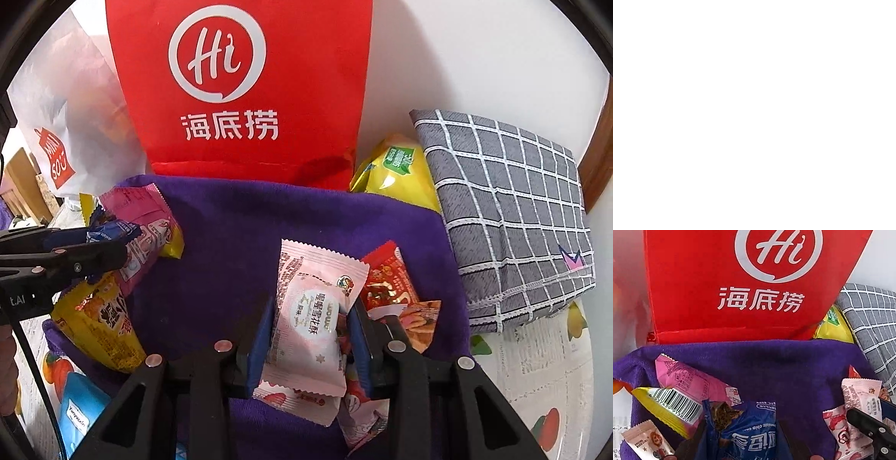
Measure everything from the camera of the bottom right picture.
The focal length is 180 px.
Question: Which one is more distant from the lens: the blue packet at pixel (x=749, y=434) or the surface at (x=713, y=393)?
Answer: the surface at (x=713, y=393)

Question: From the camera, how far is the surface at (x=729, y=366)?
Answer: approximately 8.4 inches

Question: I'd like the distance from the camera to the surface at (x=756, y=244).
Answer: approximately 5.5 inches

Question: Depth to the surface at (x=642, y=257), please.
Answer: approximately 7.7 inches

